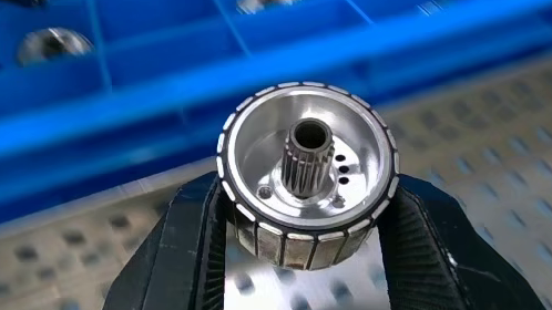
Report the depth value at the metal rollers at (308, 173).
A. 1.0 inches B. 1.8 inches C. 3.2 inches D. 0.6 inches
C
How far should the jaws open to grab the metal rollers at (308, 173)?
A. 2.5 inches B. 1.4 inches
B
